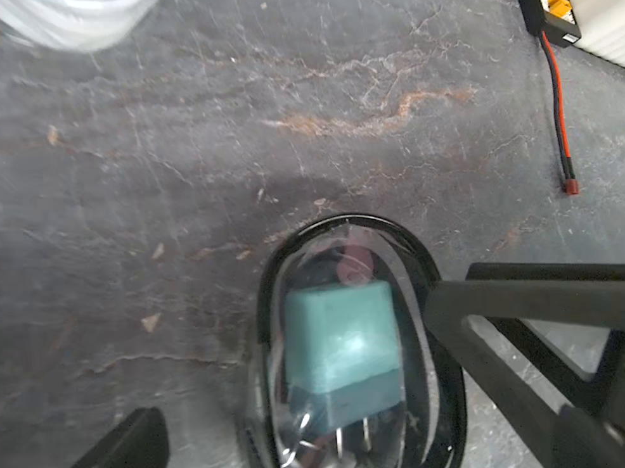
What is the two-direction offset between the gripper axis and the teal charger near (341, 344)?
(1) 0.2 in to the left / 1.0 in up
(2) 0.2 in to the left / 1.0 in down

2

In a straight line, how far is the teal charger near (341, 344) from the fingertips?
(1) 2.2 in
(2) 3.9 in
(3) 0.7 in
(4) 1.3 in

1

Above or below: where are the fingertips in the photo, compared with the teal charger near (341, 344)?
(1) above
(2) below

2

